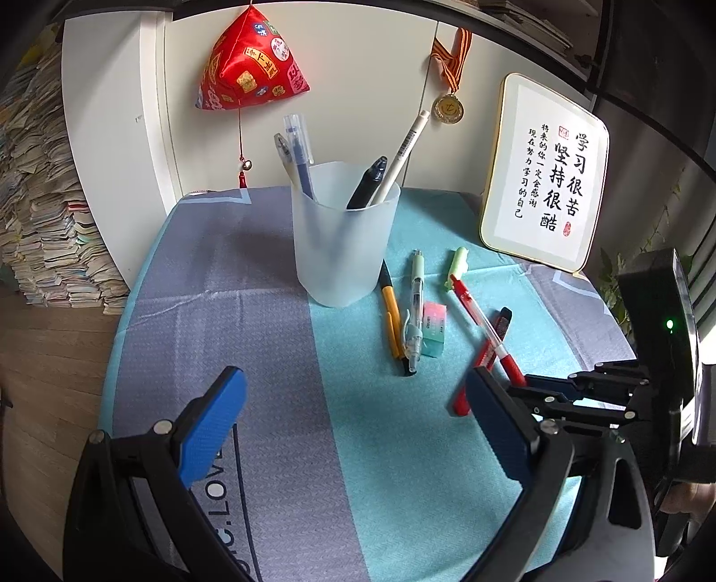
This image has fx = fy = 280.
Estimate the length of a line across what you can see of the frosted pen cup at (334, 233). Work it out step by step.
Physical span ~ 11.5 cm
Edges: (317, 302), (352, 164)
Span in pixels = sqrt((352 - 317)**2 + (302 - 164)**2) = 142 px
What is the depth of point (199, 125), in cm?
40.5
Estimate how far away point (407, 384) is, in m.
0.19
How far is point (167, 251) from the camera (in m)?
0.24
